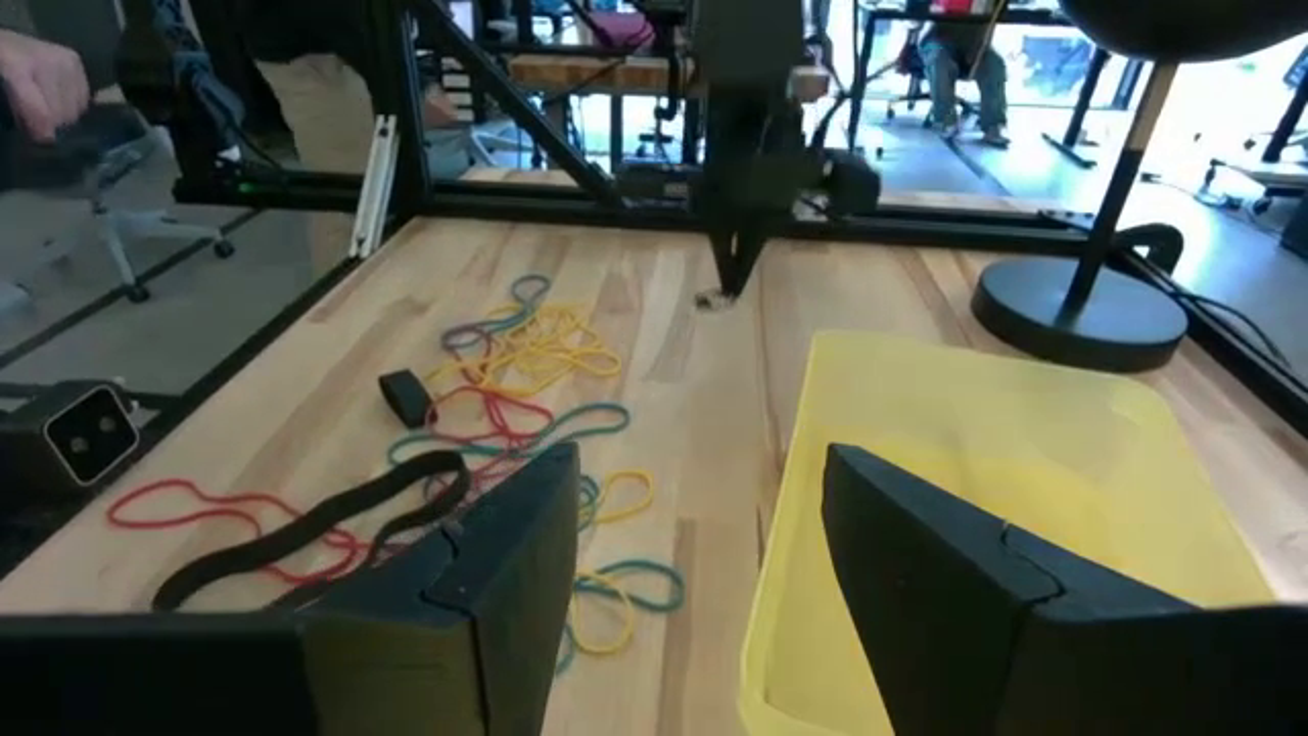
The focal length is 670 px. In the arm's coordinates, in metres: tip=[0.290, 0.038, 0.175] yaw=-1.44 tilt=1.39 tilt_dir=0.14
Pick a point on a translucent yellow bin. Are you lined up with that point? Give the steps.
Translucent yellow bin: at (1051, 440)
Going straight down, the gripper lands: below the image
Gap right in the image: about 0.224 m
Gap up in the image: about 0.231 m
Image right, in the arm's axes = (cos(yaw), sin(yaw)) = (cos(-1.44), sin(-1.44)) = (0.130, -0.991)
Image up, in the arm's axes = (-sin(yaw), cos(yaw)) = (0.991, 0.130)
Move = gap right * image right + gap up * image up = 0.224 * (0.130, -0.991) + 0.231 * (0.991, 0.130) = (0.258, -0.192) m
Goal = tip + move = (0.290, 0.038) + (0.258, -0.192) = (0.548, -0.154) m
Length of the move = sqrt(0.258^2 + (-0.192)^2) = 0.322 m
Lined up (within 0.02 m)? 0.322 >= 0.02, so no
